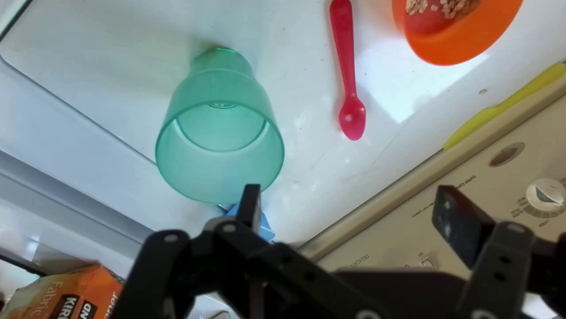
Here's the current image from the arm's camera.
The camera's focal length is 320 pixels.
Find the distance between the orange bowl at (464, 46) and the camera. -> The image puts the orange bowl at (464, 46) at a depth of 0.325m.
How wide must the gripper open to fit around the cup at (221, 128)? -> To grasp the cup at (221, 128), the gripper must open about 0.086m.
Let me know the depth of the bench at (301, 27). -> Seen from the camera, the bench at (301, 27) lies at a depth of 0.317m.
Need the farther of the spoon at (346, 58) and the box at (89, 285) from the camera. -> Between the spoon at (346, 58) and the box at (89, 285), the one lying at greater depth is the box.
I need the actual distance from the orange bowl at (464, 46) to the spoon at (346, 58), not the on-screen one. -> The orange bowl at (464, 46) and the spoon at (346, 58) are 0.117m apart.
